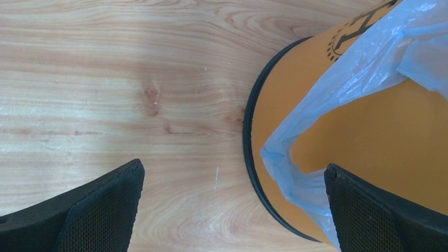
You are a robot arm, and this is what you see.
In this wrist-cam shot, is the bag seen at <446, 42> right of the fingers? yes
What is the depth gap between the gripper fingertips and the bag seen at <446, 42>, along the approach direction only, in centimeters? about 3.6 centimeters
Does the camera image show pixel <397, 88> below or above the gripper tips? above
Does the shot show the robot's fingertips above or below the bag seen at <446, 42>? below
